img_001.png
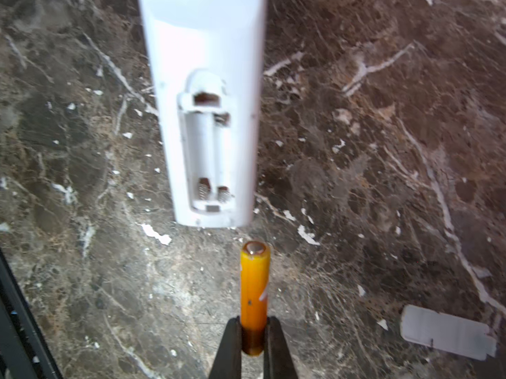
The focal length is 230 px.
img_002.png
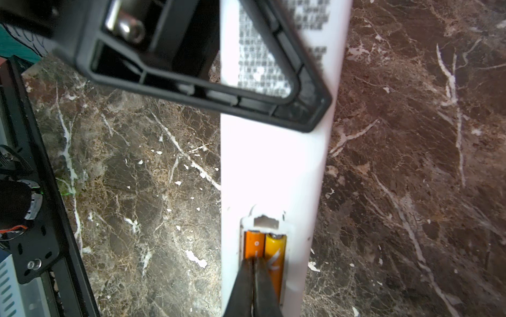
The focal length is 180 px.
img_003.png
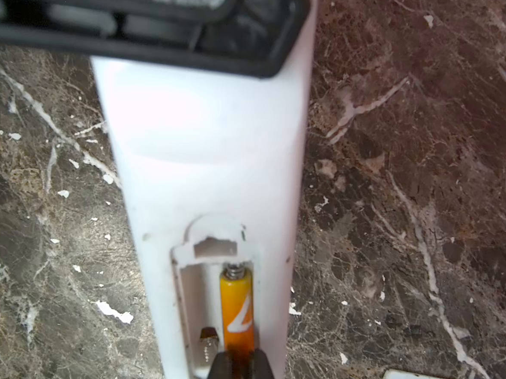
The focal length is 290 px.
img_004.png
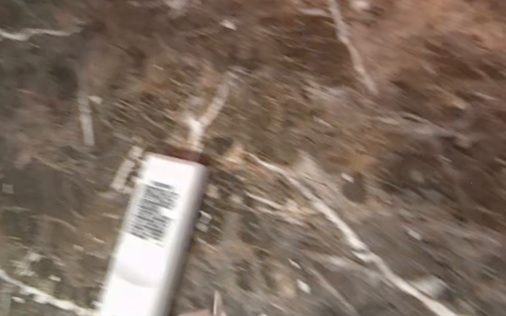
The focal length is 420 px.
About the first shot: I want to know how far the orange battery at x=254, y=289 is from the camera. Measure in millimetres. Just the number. 78
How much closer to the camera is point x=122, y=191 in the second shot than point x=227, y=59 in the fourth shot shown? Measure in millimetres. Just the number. 62
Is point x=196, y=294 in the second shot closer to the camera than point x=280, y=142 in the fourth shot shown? Yes
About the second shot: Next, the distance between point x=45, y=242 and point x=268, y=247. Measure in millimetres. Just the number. 346
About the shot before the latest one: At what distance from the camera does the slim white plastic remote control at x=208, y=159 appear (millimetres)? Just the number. 64
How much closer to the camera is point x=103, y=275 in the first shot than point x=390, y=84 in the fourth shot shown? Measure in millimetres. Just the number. 51
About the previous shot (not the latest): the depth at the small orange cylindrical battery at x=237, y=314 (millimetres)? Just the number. 82
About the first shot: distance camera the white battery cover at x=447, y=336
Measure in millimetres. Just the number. 174
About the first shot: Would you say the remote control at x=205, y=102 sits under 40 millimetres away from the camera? No
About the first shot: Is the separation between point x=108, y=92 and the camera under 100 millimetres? No
